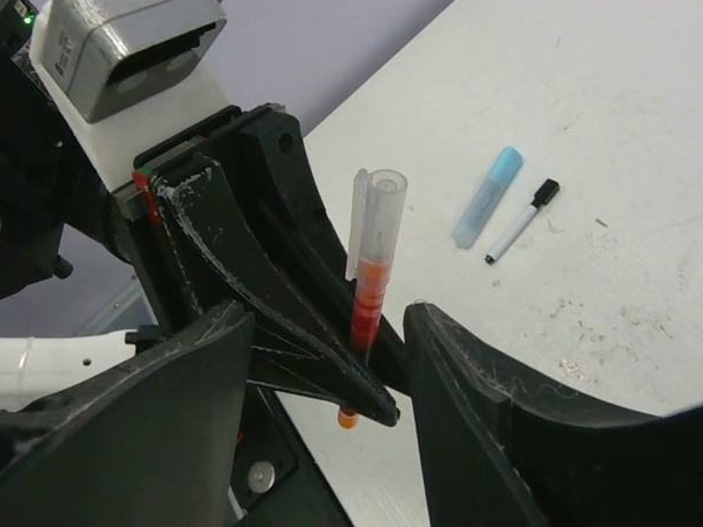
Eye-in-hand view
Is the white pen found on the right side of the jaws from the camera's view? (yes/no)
Yes.
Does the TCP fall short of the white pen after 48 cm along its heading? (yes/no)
No.
